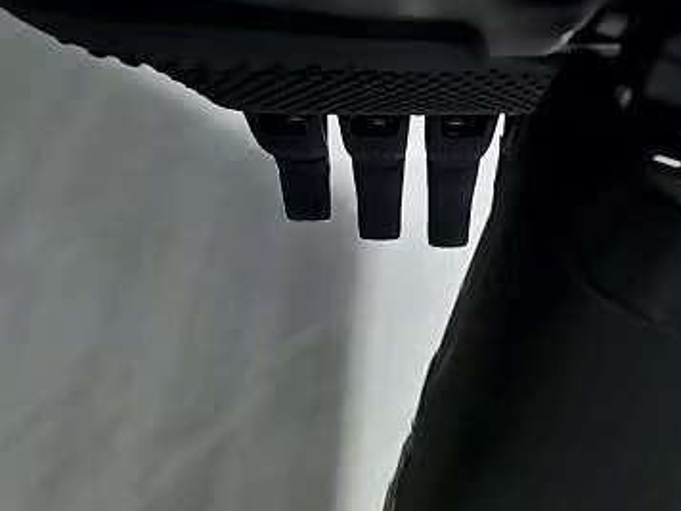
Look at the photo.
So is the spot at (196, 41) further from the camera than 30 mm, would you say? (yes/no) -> Yes.
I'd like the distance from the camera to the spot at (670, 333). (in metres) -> About 0.057 m.
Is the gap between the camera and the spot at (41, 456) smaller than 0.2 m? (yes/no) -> No.
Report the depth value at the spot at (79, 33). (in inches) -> About 2.6 in.
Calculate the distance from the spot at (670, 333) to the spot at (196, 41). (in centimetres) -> About 5.9 cm.
